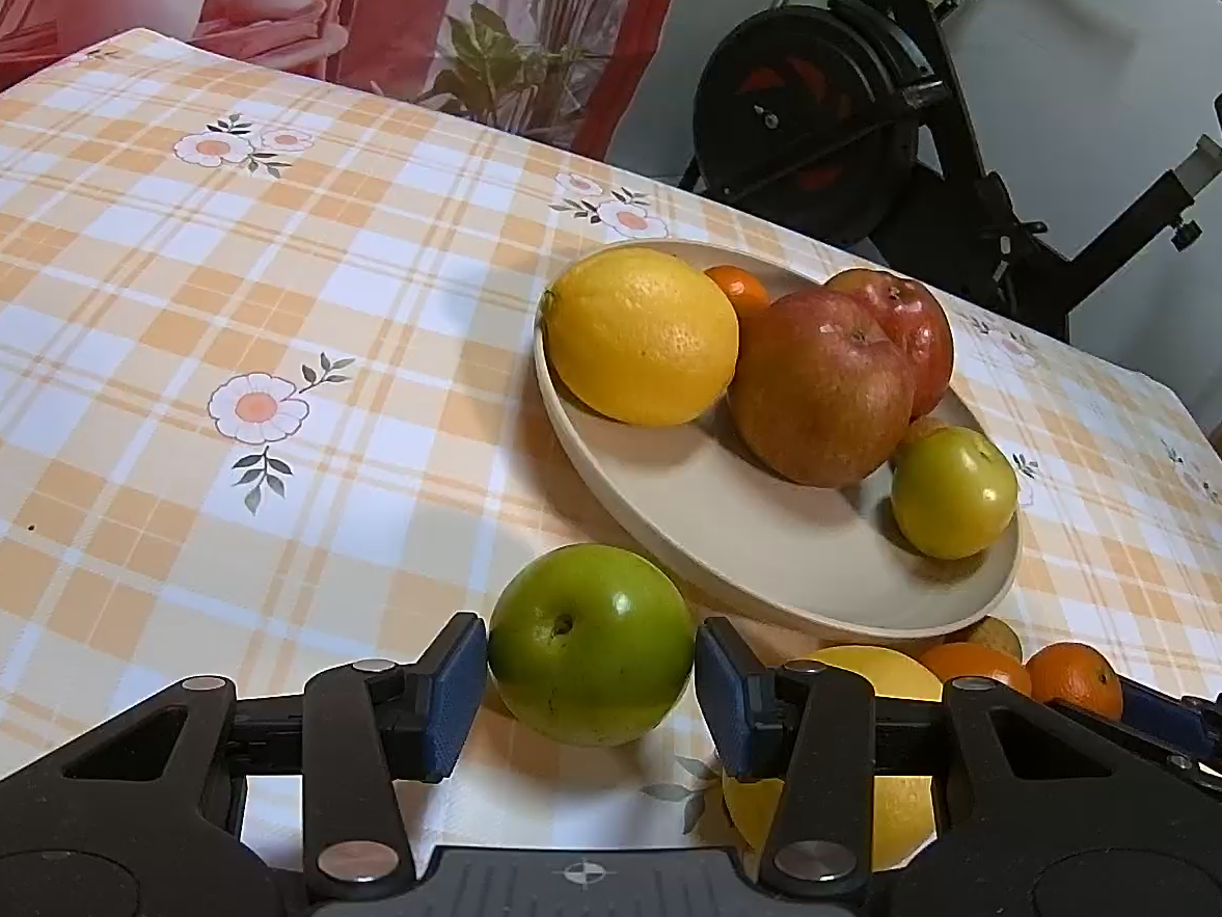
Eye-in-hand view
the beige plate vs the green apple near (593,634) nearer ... green apple
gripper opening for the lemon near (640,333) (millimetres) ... 62
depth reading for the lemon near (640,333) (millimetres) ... 234
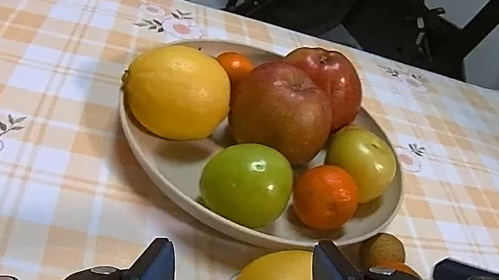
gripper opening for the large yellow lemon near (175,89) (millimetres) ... 62
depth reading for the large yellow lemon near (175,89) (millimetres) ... 264
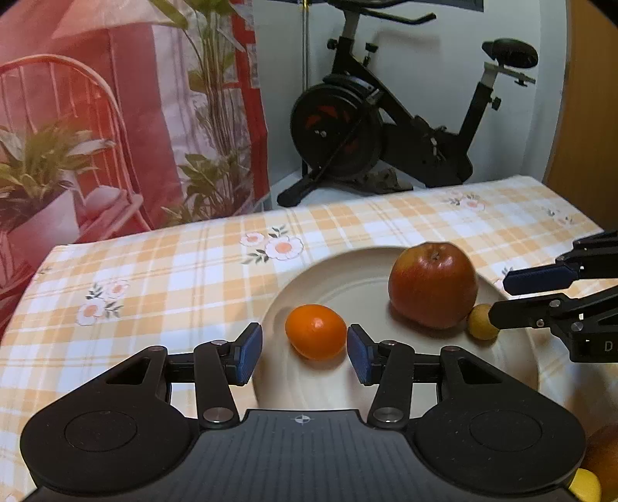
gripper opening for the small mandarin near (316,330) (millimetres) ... 40
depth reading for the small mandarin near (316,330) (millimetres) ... 170
